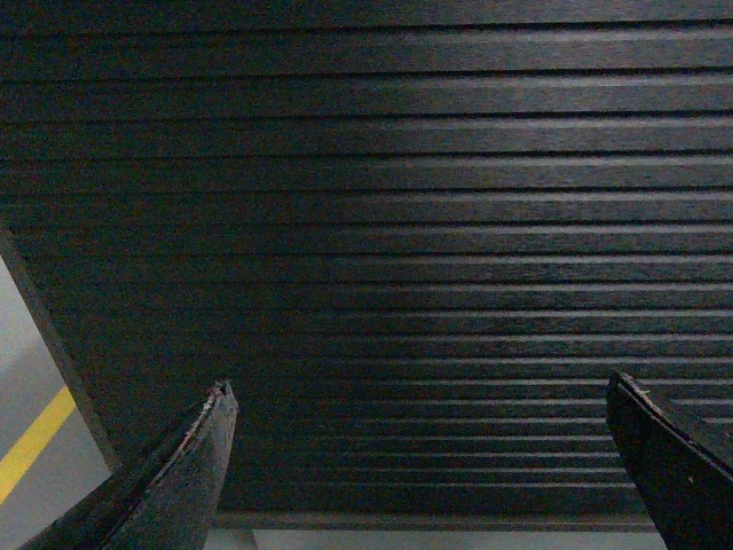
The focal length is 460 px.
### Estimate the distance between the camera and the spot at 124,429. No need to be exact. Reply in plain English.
About 39 centimeters.

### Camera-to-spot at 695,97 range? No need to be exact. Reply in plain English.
Looks like 26 centimeters.

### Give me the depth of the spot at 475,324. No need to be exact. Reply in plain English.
The depth is 34 centimeters.

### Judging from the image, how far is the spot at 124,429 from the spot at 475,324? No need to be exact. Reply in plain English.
Best guess: 31 centimeters.

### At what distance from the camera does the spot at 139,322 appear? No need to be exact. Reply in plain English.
About 34 centimeters from the camera.

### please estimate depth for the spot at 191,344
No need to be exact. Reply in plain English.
35 centimeters or so.

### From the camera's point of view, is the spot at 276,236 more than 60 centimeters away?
No.

